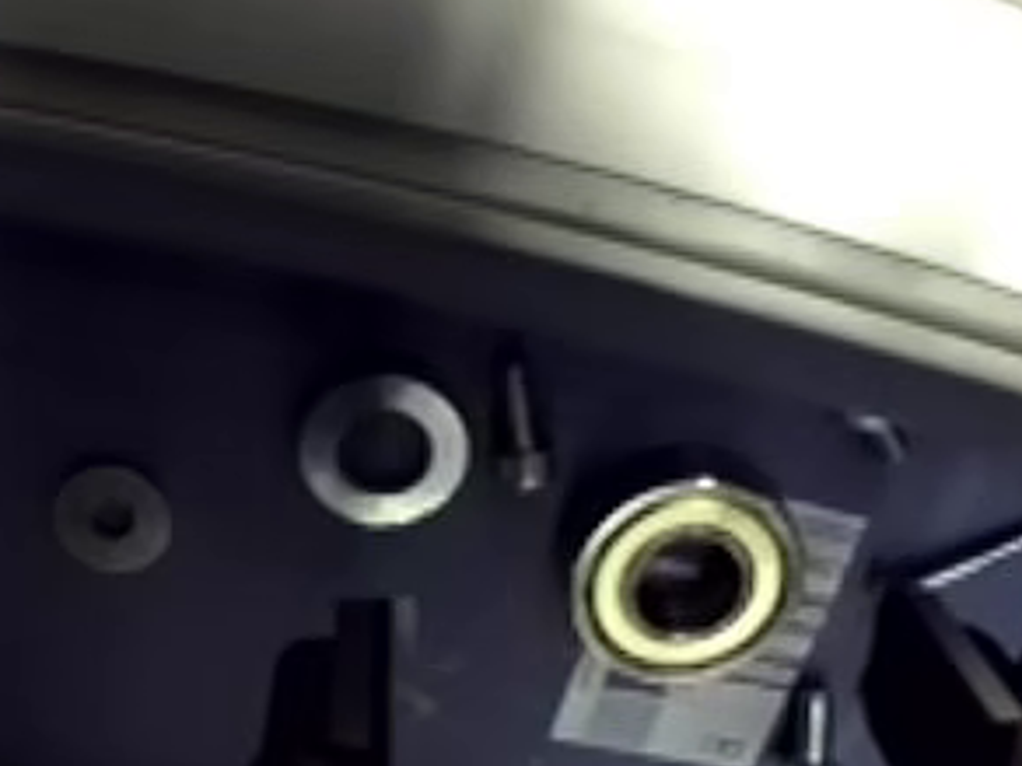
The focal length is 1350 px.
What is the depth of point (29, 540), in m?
0.197
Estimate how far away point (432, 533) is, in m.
0.197
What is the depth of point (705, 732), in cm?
21.3
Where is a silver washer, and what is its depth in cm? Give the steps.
Location: (390, 393)
Endpoints: (299, 451), (467, 451)
Apparent size = 467 - 299 = 168 px
Real size ≈ 2.3 cm
Depth = focal length × real size / apparent size = 1350 × 2.3 / 168 = 18.5 cm
